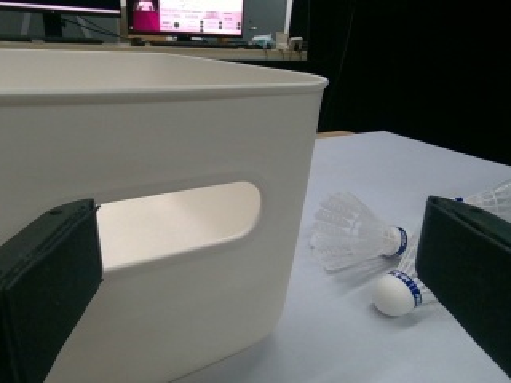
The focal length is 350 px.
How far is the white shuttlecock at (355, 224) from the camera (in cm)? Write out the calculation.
Physical size ≈ 5.7 cm
Edge pixels: (348, 191), (363, 260)
Size in pixels = √((363 − 348)² + (260 − 191)²) = 71 px
Distance from the camera = focal length × physical size / size in pixels = 350 × 5.7 / 71 = 28.1 cm
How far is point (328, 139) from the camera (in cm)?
64.0
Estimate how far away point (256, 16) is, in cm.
272.9
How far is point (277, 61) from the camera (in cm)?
144.2
